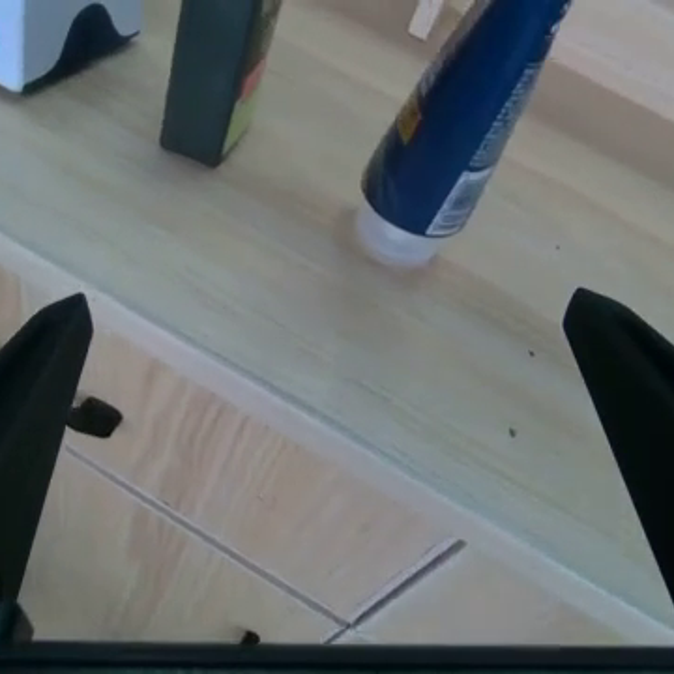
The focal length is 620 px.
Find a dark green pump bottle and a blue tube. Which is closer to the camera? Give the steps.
Dark green pump bottle: pixel (216, 75), depth ~ 29.2 cm
Blue tube: pixel (459, 113), depth ~ 23.8 cm
Compare the depths: 23.8 < 29.2
Closer to the camera: blue tube
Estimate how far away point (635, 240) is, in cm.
40.3
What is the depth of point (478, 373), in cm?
29.4
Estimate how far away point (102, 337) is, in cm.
27.8
